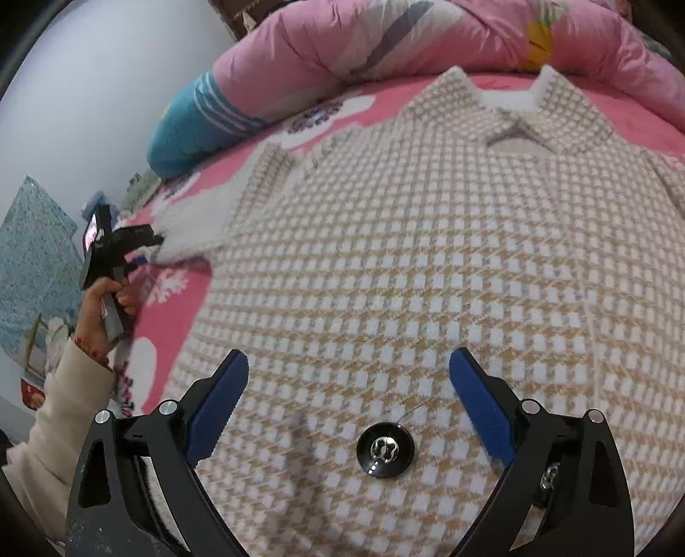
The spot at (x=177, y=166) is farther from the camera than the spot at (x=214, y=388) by 440 millimeters.
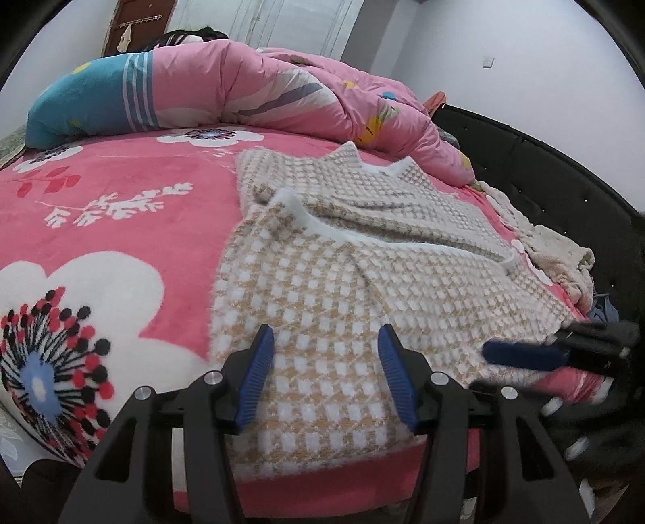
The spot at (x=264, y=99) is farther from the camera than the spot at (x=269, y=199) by 333 millimeters.
